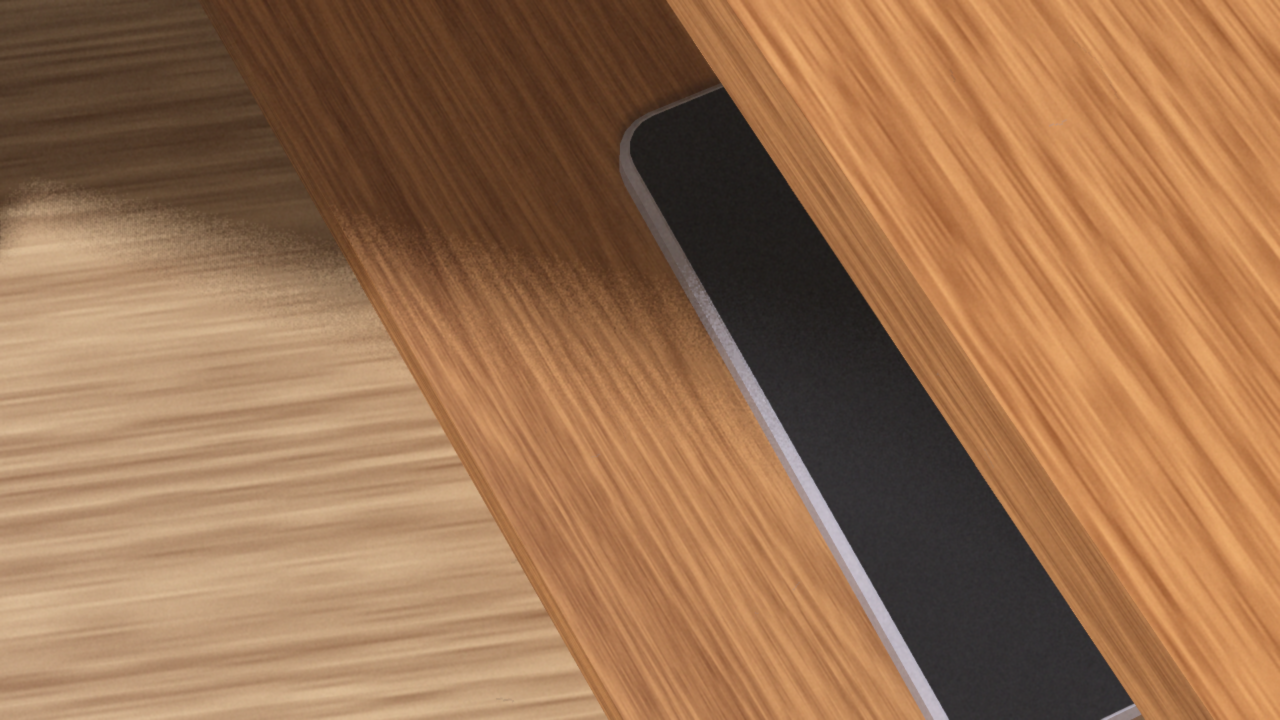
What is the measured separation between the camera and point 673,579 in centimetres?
49.8

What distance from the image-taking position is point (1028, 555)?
49.2 cm

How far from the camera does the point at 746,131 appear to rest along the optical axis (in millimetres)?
534

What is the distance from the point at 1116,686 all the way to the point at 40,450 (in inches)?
8.31

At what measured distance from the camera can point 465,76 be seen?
0.549 m

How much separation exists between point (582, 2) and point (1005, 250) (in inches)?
12.66

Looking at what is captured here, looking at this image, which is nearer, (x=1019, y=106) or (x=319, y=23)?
(x=1019, y=106)

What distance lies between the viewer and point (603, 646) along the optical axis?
492mm

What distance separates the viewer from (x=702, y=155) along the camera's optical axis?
53.1cm

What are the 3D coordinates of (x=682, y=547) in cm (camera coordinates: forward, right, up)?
(50.1, 0.8, -3.5)

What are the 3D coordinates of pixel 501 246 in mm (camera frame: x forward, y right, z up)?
(531, -27, 22)

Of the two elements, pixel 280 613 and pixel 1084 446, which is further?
pixel 280 613

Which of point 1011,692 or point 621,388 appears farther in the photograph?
point 621,388

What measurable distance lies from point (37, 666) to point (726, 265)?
5.95 inches

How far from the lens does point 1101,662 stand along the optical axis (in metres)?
0.483

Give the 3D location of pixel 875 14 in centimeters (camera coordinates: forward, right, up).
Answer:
(25.8, 2.3, 3.3)

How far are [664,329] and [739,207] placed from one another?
2.8 centimetres

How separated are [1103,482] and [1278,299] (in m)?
0.025

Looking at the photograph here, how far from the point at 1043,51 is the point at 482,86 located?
301 millimetres

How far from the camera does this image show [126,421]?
0.528 metres

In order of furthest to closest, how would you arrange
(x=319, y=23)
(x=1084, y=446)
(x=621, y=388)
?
(x=319, y=23) → (x=621, y=388) → (x=1084, y=446)

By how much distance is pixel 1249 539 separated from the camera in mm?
233

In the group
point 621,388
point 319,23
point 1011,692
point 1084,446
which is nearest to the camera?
point 1084,446
